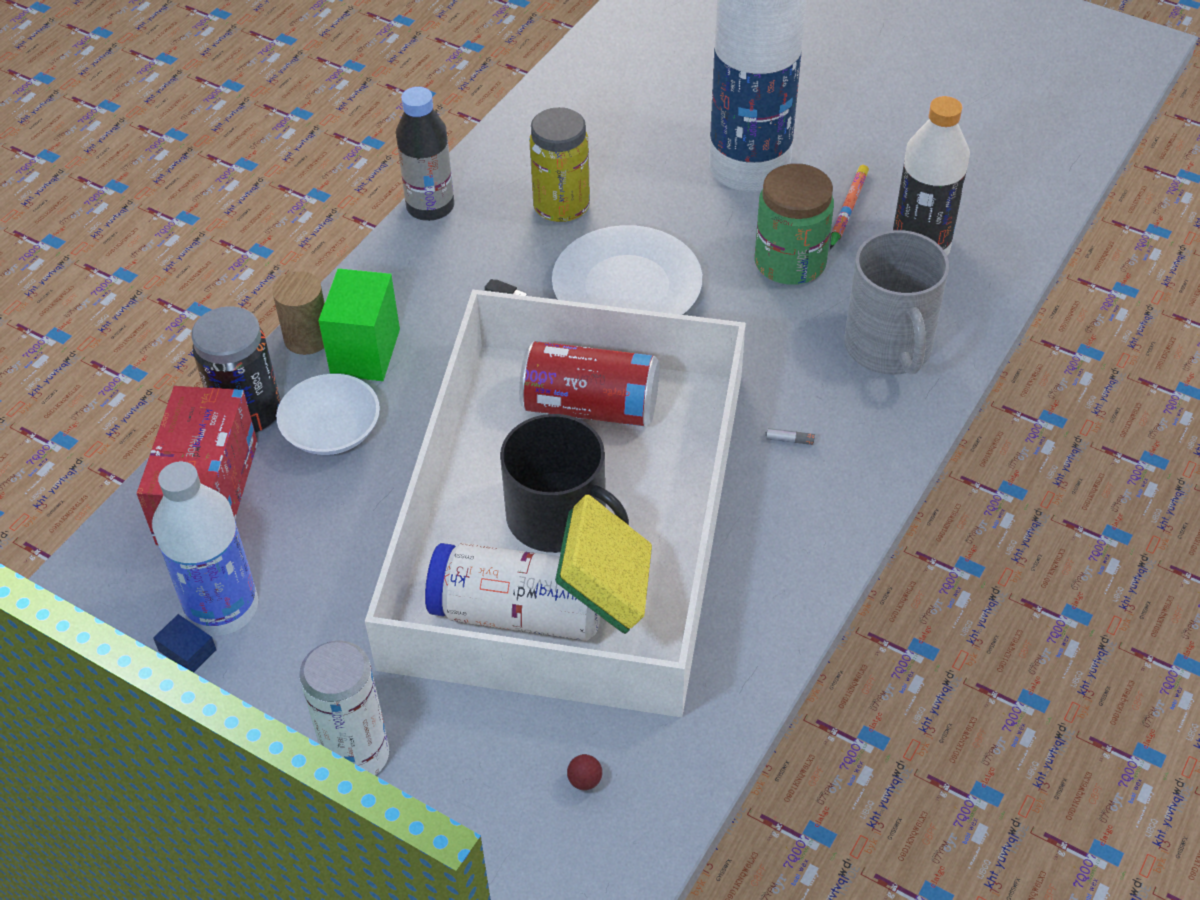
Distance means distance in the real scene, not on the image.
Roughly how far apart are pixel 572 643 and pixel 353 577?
20.6 cm

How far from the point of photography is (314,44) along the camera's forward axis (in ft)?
10.296

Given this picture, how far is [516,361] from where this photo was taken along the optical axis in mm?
1612

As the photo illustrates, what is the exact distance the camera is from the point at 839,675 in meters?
2.246

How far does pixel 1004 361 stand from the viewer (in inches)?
63.81

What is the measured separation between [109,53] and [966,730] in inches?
79.80

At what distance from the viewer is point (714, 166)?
1.770m

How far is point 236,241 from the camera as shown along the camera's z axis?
9.188 feet

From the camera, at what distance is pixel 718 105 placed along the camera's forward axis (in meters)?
1.705

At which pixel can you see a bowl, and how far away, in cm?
(328,414), 157.1 cm

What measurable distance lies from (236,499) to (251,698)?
203 mm

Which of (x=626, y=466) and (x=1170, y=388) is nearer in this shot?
(x=626, y=466)

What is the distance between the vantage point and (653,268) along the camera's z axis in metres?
1.688

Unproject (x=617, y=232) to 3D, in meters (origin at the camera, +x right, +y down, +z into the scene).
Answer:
(0.018, -0.224, 1.710)

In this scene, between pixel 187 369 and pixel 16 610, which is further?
pixel 187 369

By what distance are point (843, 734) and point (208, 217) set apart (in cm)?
141.3

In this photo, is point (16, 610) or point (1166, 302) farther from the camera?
point (1166, 302)

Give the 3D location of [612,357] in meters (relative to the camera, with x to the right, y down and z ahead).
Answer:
(0.011, -0.085, 1.525)
